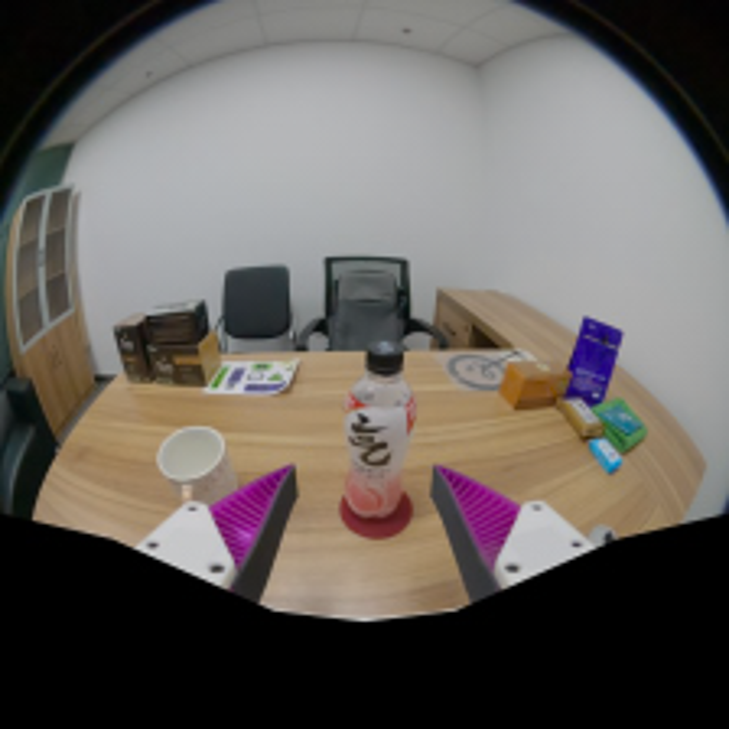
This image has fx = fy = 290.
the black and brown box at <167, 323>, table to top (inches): 6.7
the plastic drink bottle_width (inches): 2.2
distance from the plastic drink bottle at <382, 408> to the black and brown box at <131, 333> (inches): 23.3
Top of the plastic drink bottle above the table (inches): 8.4
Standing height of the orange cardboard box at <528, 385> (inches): 3.0
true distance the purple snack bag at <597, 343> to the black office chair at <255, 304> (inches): 57.3
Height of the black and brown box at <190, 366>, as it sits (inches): 3.3
